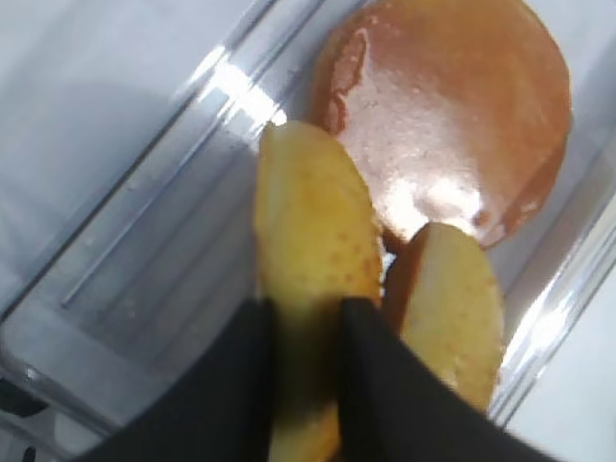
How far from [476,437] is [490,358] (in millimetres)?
83

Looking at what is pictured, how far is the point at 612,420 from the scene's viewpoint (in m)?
0.27

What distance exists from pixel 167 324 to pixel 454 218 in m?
0.10

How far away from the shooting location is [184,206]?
0.20 m

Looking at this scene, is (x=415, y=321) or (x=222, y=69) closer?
(x=415, y=321)

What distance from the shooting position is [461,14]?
0.20m

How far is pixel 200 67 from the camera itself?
0.20 m

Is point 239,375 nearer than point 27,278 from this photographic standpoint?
Yes

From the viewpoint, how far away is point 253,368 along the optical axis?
0.09m

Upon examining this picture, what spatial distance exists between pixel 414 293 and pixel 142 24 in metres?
0.12

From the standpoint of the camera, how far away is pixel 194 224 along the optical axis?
20.1 centimetres

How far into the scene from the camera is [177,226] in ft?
0.65

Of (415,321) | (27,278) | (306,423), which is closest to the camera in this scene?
(306,423)

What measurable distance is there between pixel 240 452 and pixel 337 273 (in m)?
0.05

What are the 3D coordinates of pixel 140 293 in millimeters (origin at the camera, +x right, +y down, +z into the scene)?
(-53, 20, 197)

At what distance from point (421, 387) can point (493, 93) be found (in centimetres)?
14.6

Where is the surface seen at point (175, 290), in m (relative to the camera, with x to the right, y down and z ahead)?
(-0.043, 0.019, 0.201)

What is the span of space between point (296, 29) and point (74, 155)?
3.23 inches

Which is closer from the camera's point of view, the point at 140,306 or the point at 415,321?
the point at 415,321

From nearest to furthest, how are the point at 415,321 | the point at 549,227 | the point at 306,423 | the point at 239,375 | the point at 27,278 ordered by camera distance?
the point at 239,375, the point at 306,423, the point at 415,321, the point at 27,278, the point at 549,227

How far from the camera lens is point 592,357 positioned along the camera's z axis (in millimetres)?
263

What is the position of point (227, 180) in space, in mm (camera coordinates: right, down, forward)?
(-26, -16, 203)

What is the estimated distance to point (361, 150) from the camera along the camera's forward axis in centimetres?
19.2
